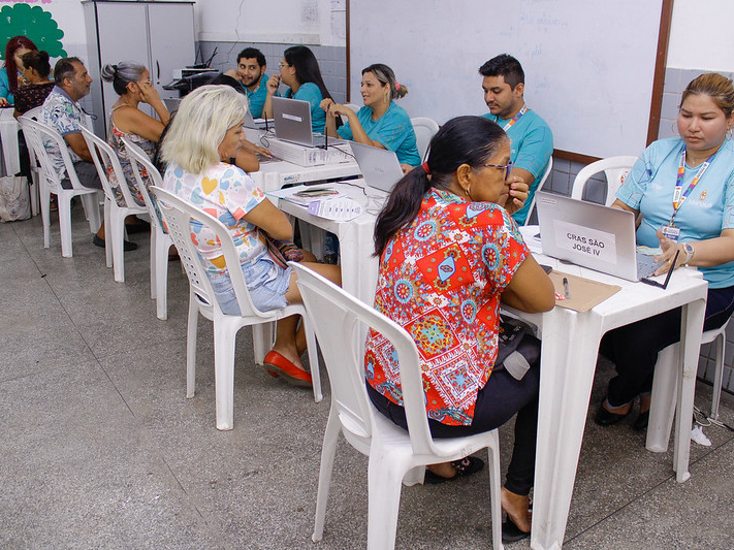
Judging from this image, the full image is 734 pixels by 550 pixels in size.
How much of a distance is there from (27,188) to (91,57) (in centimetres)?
170

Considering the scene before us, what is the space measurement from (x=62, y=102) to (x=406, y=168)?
8.01 ft

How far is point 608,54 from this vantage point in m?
2.93

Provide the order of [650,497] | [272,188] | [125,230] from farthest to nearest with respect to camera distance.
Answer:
1. [125,230]
2. [272,188]
3. [650,497]

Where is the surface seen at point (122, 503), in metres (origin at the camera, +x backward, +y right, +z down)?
(-2.11, -0.73, 0.68)

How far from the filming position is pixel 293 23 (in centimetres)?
529

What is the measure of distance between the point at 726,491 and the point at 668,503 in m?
0.20

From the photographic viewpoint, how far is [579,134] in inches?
125

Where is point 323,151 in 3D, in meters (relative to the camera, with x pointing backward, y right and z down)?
(-3.37, -0.21, -0.59)

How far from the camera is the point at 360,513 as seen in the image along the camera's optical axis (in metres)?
2.05

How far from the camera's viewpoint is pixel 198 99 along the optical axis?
8.20 feet

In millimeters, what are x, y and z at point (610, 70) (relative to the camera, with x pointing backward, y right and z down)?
(-2944, 1027, -862)

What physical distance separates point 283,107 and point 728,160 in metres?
2.12

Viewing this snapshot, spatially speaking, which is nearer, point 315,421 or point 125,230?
point 315,421

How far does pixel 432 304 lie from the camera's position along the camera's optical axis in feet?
5.23

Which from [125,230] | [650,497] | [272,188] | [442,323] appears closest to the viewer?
[442,323]

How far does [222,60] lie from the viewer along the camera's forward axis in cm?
640

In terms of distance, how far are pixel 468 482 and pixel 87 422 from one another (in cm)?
138

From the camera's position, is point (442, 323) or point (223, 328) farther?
point (223, 328)

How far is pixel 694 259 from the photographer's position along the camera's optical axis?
208 cm

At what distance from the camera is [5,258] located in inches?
175

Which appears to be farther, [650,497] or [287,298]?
[287,298]

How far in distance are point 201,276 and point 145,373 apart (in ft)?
2.31
